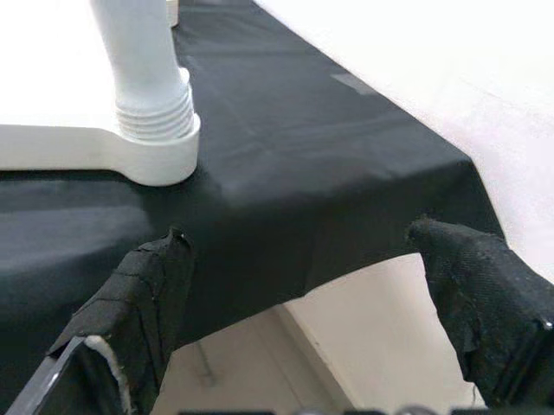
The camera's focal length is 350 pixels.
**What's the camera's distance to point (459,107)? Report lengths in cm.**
Estimated at 39.1 centimeters.

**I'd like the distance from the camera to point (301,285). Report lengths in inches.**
13.4 inches, roughly.

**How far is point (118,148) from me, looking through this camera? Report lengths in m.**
It's about 0.246 meters away.

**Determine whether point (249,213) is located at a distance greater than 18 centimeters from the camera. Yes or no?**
yes

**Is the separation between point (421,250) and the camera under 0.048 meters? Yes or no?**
no

